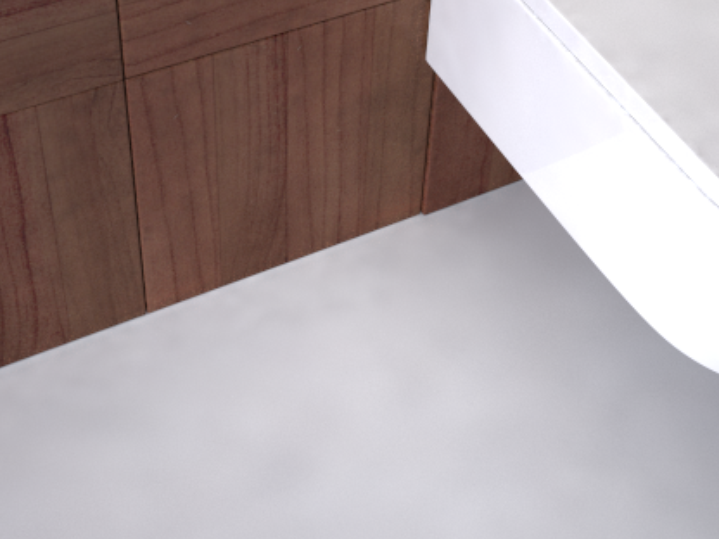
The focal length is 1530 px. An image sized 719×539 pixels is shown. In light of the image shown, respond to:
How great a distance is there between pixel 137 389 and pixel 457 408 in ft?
1.02

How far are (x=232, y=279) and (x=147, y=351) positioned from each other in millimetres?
118

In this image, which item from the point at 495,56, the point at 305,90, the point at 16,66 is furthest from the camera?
the point at 305,90

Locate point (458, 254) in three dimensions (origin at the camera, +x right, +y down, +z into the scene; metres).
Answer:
(0.11, -0.02, 1.66)

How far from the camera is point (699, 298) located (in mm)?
1215

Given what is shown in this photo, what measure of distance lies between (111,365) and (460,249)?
0.38 meters

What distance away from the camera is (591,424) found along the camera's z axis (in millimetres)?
1514

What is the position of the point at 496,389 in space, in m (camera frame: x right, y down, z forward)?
(0.14, 0.12, 1.54)

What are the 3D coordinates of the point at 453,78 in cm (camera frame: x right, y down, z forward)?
(9, -18, 146)

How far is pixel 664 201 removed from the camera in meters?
1.20

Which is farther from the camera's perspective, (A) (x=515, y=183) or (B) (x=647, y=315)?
(A) (x=515, y=183)

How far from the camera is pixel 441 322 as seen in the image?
159cm

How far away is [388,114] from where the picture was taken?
155 cm

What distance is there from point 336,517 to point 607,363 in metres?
0.33

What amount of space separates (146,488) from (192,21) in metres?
0.43

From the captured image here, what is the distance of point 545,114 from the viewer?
4.34 feet

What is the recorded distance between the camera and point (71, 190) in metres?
1.41

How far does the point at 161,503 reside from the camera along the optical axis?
4.74 ft

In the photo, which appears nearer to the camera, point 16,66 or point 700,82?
point 700,82

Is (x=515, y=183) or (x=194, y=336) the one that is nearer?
(x=194, y=336)

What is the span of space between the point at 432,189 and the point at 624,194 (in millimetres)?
437

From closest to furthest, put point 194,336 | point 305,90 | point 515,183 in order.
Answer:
point 305,90
point 194,336
point 515,183

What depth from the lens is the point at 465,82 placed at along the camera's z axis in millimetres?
1442
